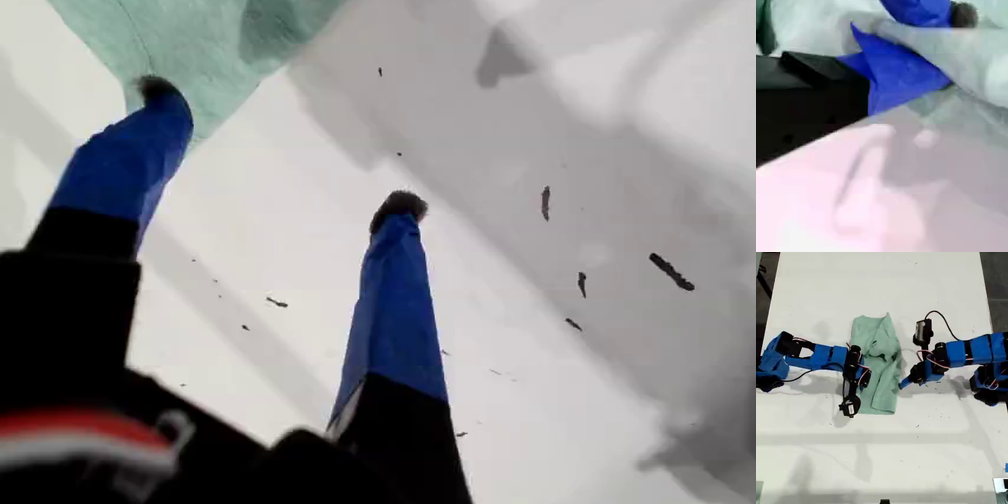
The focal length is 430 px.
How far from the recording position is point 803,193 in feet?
0.571

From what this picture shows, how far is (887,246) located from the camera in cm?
13.9

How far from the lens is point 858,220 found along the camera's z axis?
5.89 inches

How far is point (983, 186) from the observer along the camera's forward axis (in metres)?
0.111

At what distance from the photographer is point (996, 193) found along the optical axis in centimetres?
10.9

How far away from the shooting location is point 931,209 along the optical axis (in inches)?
4.91

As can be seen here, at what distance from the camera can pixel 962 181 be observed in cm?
11.6

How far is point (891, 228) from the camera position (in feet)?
0.451
